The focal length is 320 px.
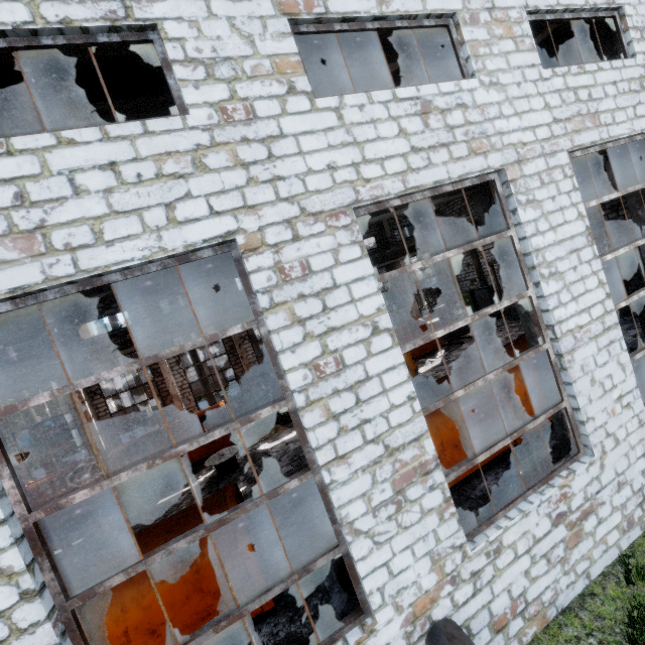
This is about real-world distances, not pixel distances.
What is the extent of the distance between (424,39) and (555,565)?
37.4 ft

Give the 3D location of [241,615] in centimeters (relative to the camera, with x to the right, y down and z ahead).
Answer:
(-94, 338, 372)

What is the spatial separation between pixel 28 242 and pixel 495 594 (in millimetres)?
7362

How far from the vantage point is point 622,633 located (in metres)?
4.50

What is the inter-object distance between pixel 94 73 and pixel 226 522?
782 cm

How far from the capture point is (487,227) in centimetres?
659

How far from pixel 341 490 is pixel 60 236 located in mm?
4202

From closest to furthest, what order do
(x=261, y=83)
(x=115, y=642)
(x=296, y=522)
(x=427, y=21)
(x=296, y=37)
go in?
(x=261, y=83)
(x=296, y=37)
(x=427, y=21)
(x=115, y=642)
(x=296, y=522)

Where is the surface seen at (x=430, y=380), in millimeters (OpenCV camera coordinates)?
(5330, 2851, 15867)

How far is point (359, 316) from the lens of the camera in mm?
4258

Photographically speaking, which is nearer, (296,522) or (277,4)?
(277,4)

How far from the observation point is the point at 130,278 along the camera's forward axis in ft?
11.8

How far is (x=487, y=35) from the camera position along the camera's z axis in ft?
17.4

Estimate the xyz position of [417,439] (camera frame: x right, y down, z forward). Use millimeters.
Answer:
(1310, 1616, 4438)

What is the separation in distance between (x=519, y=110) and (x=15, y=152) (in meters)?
6.99

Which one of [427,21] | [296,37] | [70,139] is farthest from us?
[427,21]

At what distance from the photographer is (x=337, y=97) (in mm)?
4336

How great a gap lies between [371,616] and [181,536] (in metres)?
2.71

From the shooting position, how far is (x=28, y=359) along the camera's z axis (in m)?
17.8

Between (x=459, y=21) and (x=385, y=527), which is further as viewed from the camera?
(x=459, y=21)

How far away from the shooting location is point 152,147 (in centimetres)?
356

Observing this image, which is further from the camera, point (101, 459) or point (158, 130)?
point (101, 459)

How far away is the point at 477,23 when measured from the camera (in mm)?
5230
